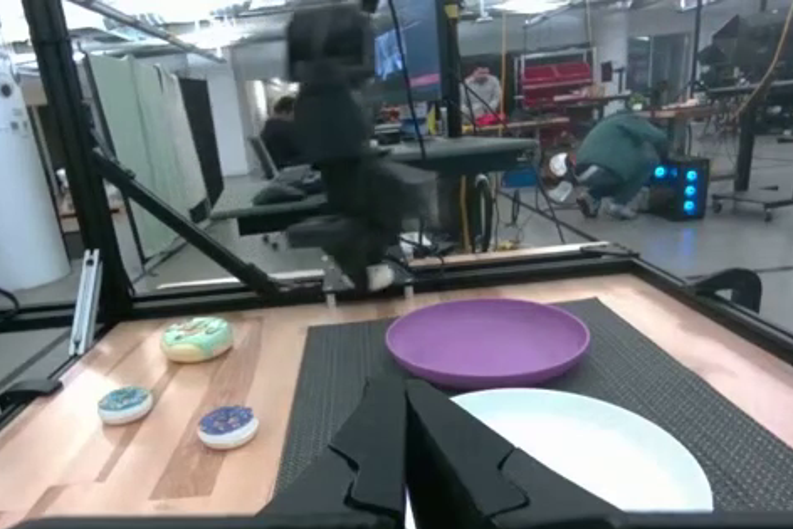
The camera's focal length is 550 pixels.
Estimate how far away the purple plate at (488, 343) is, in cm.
52.5
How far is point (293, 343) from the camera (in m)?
0.634
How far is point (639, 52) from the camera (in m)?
3.695
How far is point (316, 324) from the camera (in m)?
0.684
